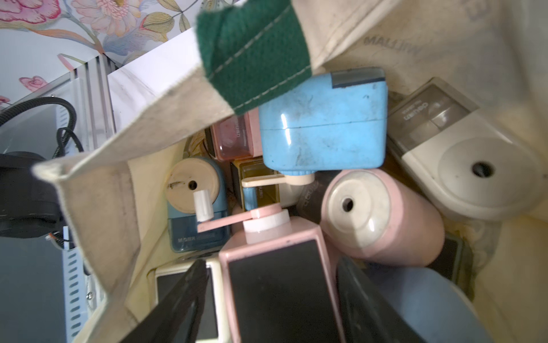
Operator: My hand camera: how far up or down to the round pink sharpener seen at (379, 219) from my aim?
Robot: up: 14 millimeters
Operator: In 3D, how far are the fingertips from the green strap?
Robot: around 91 millimeters
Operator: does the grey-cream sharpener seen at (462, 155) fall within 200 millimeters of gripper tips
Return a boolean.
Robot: true
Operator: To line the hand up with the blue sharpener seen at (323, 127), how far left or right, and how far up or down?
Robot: right: 34 millimeters / up: 53 millimeters
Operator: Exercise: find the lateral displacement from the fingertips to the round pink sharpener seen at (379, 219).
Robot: right: 62 millimeters
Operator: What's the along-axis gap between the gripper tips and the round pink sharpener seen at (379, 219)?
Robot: around 21 millimeters
